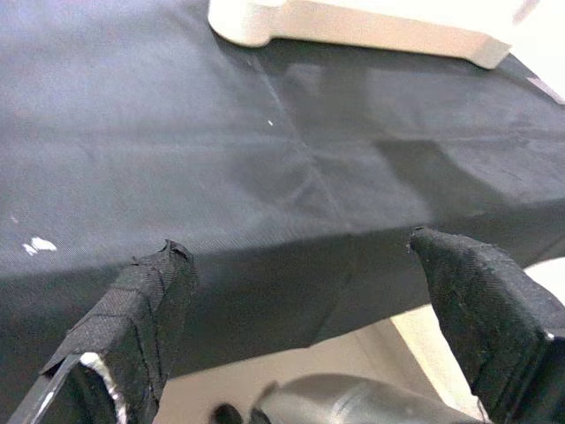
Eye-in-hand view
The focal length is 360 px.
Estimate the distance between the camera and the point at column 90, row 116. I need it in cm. around 18.5 centimeters
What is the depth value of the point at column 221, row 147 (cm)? around 20.2 centimeters
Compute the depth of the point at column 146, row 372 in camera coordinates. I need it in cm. around 7.5 centimeters
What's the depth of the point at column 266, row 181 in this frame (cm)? around 19.8 centimeters
